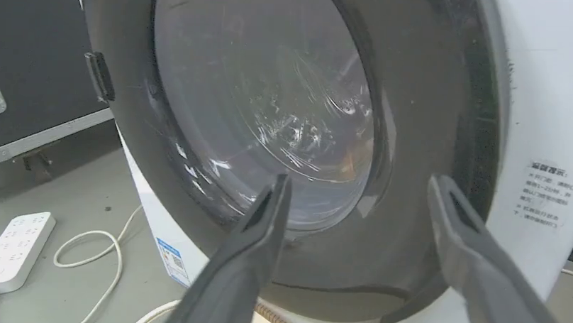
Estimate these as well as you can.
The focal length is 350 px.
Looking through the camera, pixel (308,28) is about 314 mm away.
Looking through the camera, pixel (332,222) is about 340 mm away.
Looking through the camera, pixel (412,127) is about 223 mm away.
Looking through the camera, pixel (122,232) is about 960 mm away.
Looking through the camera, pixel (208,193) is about 477 mm away.
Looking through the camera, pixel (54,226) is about 1013 mm away.
